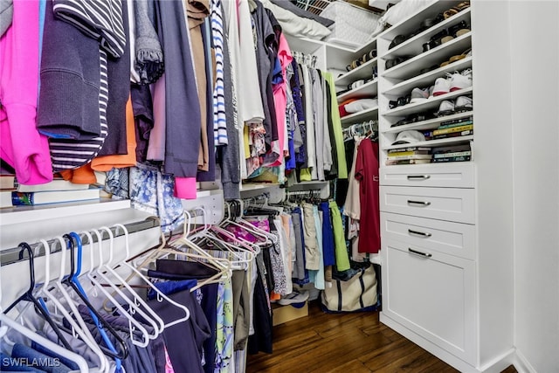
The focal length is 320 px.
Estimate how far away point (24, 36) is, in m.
0.722
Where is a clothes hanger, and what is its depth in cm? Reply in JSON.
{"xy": [90, 307], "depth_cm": 79.5}
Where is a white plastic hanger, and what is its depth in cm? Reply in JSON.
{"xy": [112, 299], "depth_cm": 83.9}
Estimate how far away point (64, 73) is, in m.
0.722
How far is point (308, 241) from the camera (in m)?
1.915
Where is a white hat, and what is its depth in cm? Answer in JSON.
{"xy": [409, 137], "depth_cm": 184.0}
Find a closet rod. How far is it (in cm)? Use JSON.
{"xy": [303, 192], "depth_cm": 223.3}
